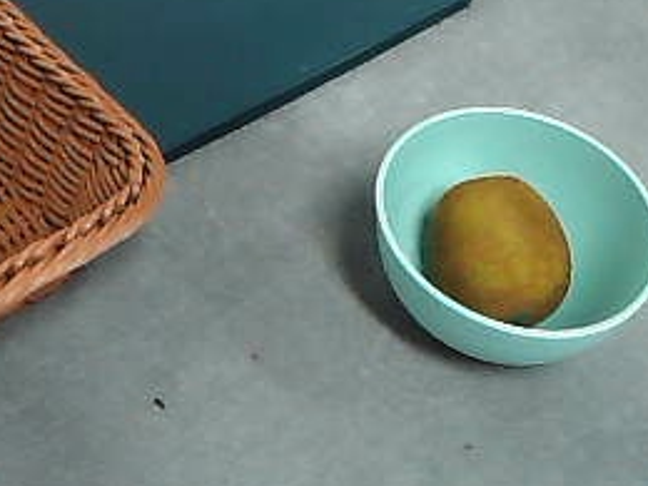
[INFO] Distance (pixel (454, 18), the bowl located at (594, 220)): 17.2 cm
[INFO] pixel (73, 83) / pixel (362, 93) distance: 16.7 cm
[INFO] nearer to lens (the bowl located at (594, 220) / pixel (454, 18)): the bowl located at (594, 220)
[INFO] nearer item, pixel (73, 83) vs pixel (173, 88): pixel (73, 83)
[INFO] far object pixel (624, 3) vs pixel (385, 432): pixel (624, 3)
